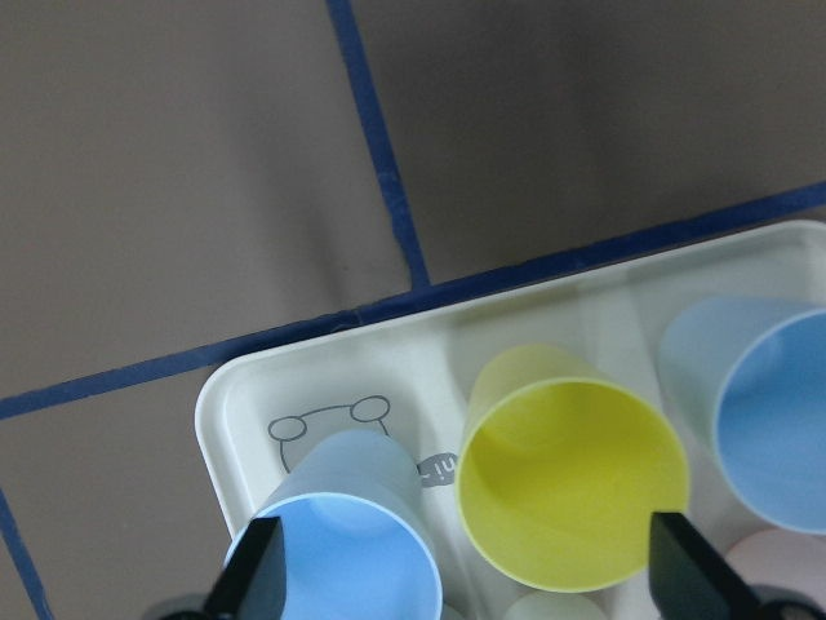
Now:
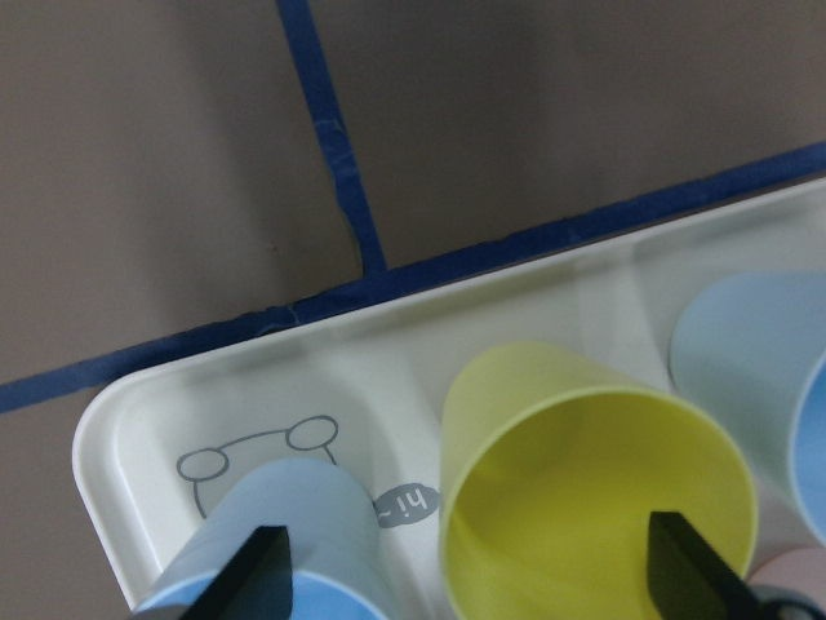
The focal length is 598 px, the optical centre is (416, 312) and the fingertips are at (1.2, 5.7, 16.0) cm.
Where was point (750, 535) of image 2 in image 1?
[685, 501]
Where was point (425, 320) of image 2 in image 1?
[458, 325]
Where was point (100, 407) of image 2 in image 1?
[215, 381]
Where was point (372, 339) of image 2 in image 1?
[416, 338]
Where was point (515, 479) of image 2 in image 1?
[520, 449]
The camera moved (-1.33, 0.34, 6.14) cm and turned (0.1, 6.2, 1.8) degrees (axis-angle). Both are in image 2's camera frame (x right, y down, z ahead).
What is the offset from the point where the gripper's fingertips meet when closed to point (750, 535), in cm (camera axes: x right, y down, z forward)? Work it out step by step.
Same point in image 1: (685, 501)
Lens distortion: small
With the camera's turn undone = (685, 501) rotated by (-0.1, -6.2, -1.8) degrees = (616, 487)
Shift in x = 616 − 750 = -134 px
Pixels from centre = 616 − 416 = 200 px
Depth = (focal length × move right − pixels from centre × move ahead) / shift = (598 × (-1.33) − 200 × 6.14) / (-134) = (-795.34 − 1228) / (-134) = -2023.34 / (-134) = 15.1 cm
Right of the camera = (x − centre x) × depth / focal length = (750 − 416) × 15.1 / 598 = 8.4 cm
Down from the camera = (y − centre y) × depth / focal length = (535 − 312) × 15.1 / 598 = 5.6 cm
Offset = (right, down, depth) − fingertips = (8.4, 5.6, 15.1) − (1.2, 5.7, 16.0) = (7.2, -0.1, -0.9) cm
Would closing now pinch that exact spot? no
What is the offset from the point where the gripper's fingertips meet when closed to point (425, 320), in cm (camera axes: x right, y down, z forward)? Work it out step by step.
Same point in image 1: (458, 325)
Lens distortion: small
With the camera's turn undone = (458, 325) rotated by (-0.1, -6.2, -1.8) degrees = (394, 326)
Shift in x = 394 − 425 = -31 px
Pixels from centre = 394 − 416 = -22 px
Depth = (focal length × move right − pixels from centre × move ahead) / shift = (598 × (-1.33) − (-22) × 6.14) / (-31) = (-795.34 − (-135.08)) / (-31) = -660.26 / (-31) = 21.3 cm
Right of the camera = (x − centre x) × depth / focal length = (425 − 416) × 21.3 / 598 = 0.3 cm
Down from the camera = (y − centre y) × depth / focal length = (320 − 312) × 21.3 / 598 = 0.3 cm
Offset = (right, down, depth) − fingertips = (0.3, 0.3, 21.3) − (1.2, 5.7, 16.0) = (-0.9, -5.4, 5.3) cm
Would closing now pinch that exact spot? no
